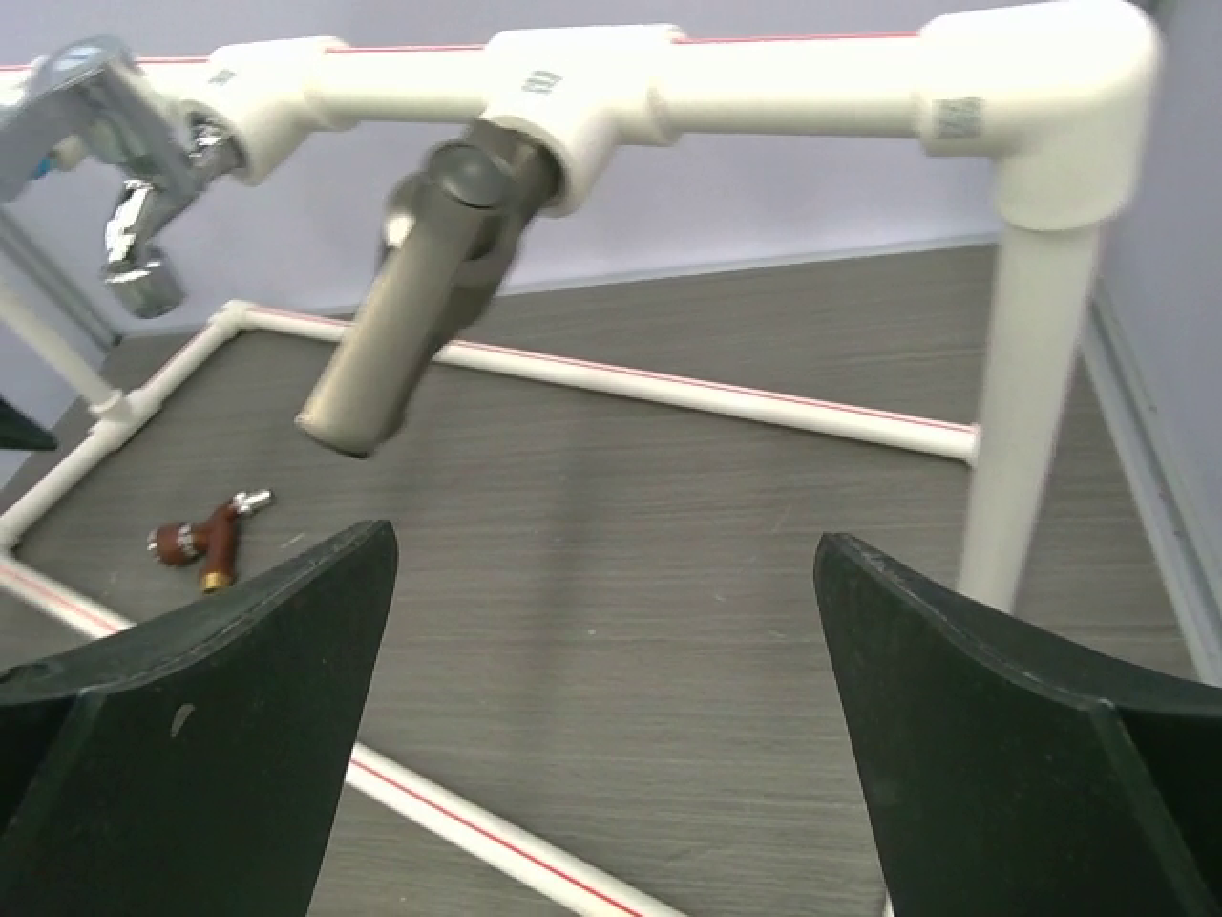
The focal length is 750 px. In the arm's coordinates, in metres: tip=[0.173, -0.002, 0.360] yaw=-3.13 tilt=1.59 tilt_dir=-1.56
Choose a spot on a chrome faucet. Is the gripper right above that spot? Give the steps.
Chrome faucet: pixel (90, 94)
Going straight down, the gripper lands at: (765, 899)
Gap right in the image ~ -0.152 m
Gap up in the image ~ 0.153 m
Image right, in the arm's axes = (cos(yaw), sin(yaw)) = (cos(-3.13), sin(-3.13)) = (-1.000, -0.012)
Image up, in the arm's axes = (-sin(yaw), cos(yaw)) = (0.012, -1.000)
Move = gap right * image right + gap up * image up = -0.152 * (-1.000, -0.012) + 0.153 * (0.012, -1.000) = (0.154, -0.151) m
New position = tip + move = (0.173, -0.002) + (0.154, -0.151) = (0.327, -0.153) m
Distance to move = sqrt(0.154**2 + (-0.151)**2) = 0.216 m
Lined up (within 0.02 m)? 0.216 >= 0.02, so no
